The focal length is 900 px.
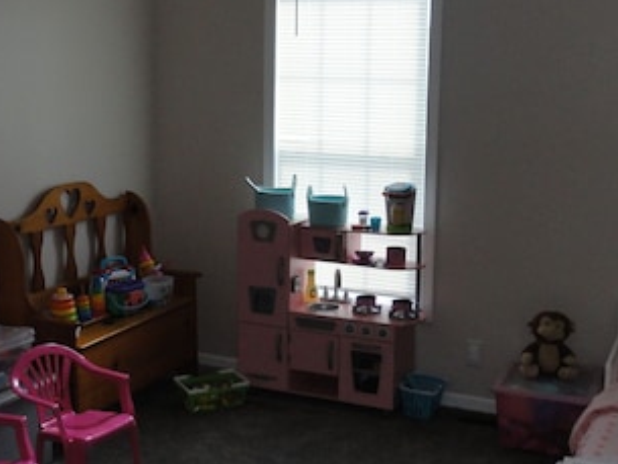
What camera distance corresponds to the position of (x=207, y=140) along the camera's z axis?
5.09 metres

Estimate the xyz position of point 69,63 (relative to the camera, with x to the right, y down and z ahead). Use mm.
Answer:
(-1206, -849, 4501)

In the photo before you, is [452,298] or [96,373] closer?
[96,373]

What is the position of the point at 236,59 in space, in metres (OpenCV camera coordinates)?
(-0.40, -0.95, 4.95)

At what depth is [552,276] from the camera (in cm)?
440

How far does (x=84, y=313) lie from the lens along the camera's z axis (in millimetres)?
4348

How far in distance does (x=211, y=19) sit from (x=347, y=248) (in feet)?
4.90

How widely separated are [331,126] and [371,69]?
0.38 meters

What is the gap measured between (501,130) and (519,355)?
1111 mm

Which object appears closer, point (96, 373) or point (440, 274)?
point (96, 373)

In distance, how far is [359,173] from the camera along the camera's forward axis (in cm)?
477

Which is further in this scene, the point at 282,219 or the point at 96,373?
the point at 282,219

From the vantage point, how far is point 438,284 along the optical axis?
4654 mm

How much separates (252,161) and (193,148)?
38 centimetres

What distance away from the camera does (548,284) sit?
14.5 feet

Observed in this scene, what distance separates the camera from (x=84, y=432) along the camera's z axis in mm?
3559

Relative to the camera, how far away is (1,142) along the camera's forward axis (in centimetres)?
410

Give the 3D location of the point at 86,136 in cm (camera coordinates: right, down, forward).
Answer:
(-116, -50, 467)

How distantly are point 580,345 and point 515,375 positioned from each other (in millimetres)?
365

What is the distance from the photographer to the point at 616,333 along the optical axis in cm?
434

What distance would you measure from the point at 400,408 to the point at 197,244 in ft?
4.90
